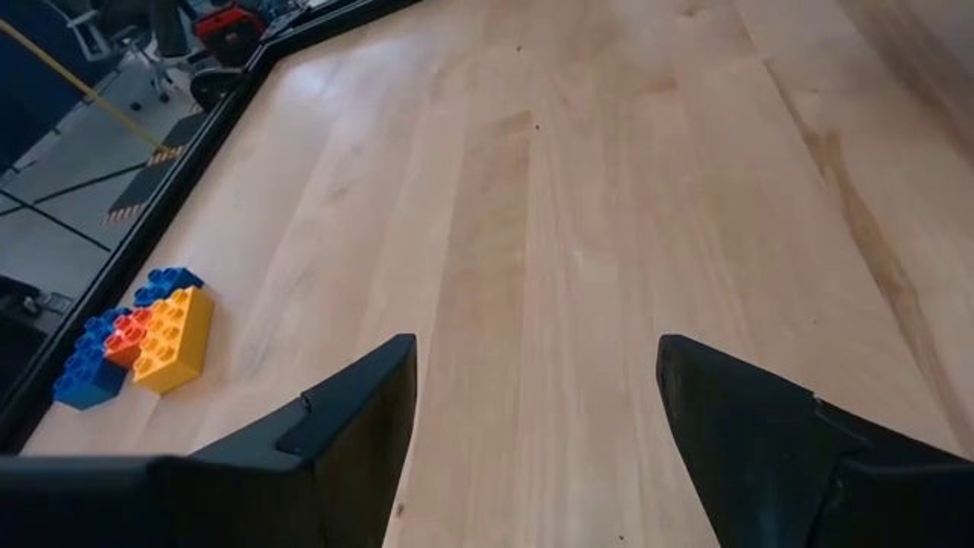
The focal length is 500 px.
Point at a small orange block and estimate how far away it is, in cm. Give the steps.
Pixel: (124, 352)
Edge pixels: (117, 364), (134, 311)
Apparent size = sqrt((134 - 117)^2 + (364 - 311)^2) = 56 px
Physical size: about 3.6 cm
Depth = focal length * physical size / apparent size = 500 * 3.6 / 56 = 32.1 cm
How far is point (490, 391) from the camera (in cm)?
21.6
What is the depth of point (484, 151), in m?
0.328
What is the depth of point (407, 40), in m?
0.500
